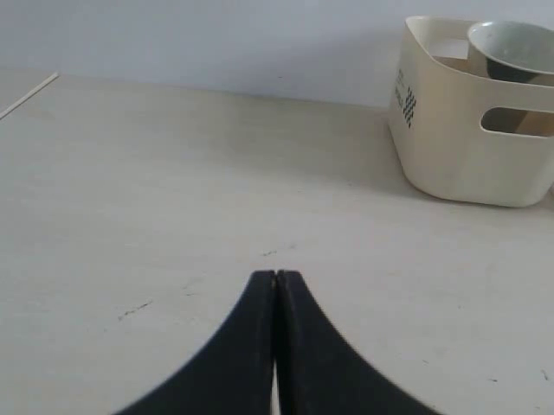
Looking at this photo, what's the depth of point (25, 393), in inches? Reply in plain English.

Maybe 10.6 inches.

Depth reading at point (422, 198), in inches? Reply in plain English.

The depth is 18.7 inches.

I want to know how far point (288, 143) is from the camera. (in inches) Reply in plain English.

Around 22.0 inches.

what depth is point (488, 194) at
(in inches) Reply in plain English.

Estimated at 18.1 inches.

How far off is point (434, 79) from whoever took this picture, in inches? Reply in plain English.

Approximately 16.5 inches.

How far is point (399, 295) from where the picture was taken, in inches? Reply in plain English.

I'd say 14.0 inches.

